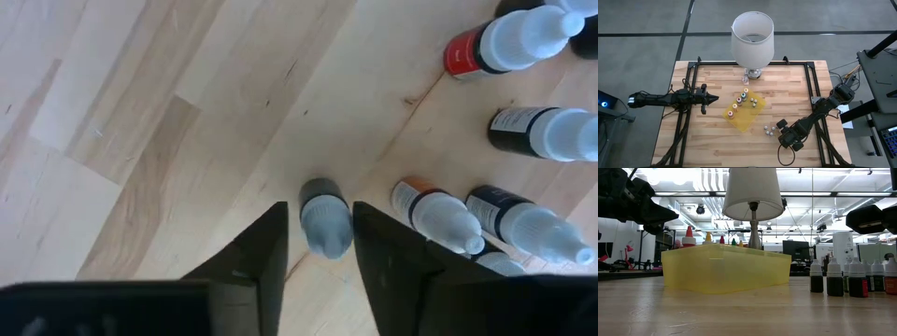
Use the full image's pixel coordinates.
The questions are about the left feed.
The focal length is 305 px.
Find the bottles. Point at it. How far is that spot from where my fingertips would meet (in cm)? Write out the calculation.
Where the fingertips would meet: at (326, 217), depth: about 10.9 cm
Bottles: at (533, 131), depth: about 10.5 cm
Forward = object depth - fingertip depth = 10.5 - 10.9 = -0.4 cm
Right of the fingertips: about 7.2 cm
Down from the fingertips: about -3.1 cm
Distance = sqrt(forward^2 + right^2 + down^2) = sqrt((-0.4)^2 + 7.2^2 + (-3.1)^2) = 7.8 cm
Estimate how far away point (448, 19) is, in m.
0.12
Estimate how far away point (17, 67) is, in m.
0.12
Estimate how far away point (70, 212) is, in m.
0.13
